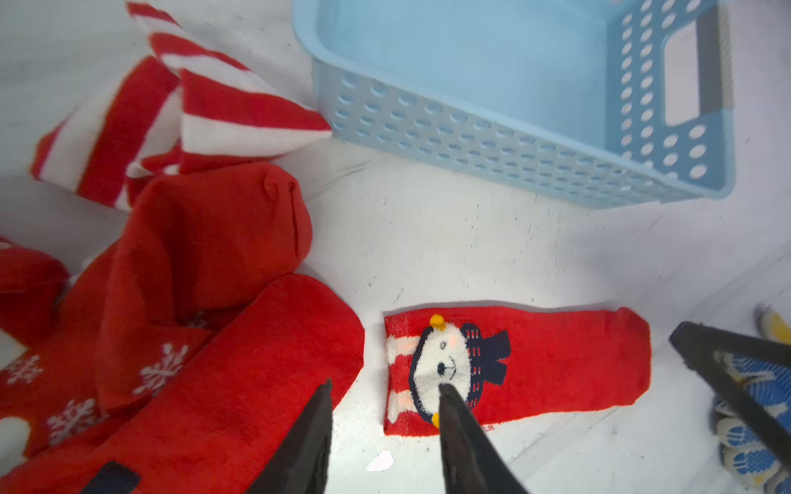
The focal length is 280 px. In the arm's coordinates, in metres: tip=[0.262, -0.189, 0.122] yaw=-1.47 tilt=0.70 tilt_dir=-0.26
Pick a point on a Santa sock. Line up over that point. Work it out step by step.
Santa sock: at (525, 364)
Where the gripper would land: (349, 351)
Gap right in the image ≈ 0.139 m
Gap up in the image ≈ -0.016 m
Image right, in the arm's axes = (cos(yaw), sin(yaw)) = (cos(-1.47), sin(-1.47)) = (0.101, -0.995)
Image up, in the arm's axes = (-sin(yaw), cos(yaw)) = (0.995, 0.101)
Move = gap right × image right + gap up × image up = 0.139 × (0.101, -0.995) + (-0.016) × (0.995, 0.101) = (-0.002, -0.140) m
Goal = tip + move = (0.262, -0.189) + (-0.002, -0.140) = (0.260, -0.329) m
Length of the move = √((-0.002)² + (-0.140)²) = 0.140 m
Lined up before the move (within 0.02 m)? 0.140 ≥ 0.02, so no
